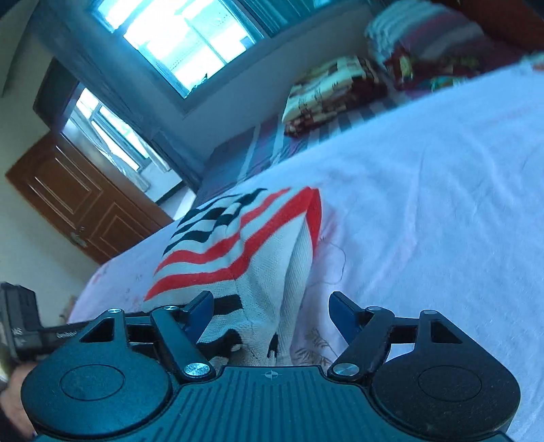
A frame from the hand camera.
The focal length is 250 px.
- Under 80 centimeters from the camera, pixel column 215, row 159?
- no
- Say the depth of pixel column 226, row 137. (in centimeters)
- 185.0 centimeters
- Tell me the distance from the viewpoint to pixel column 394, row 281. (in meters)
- 0.170 meters
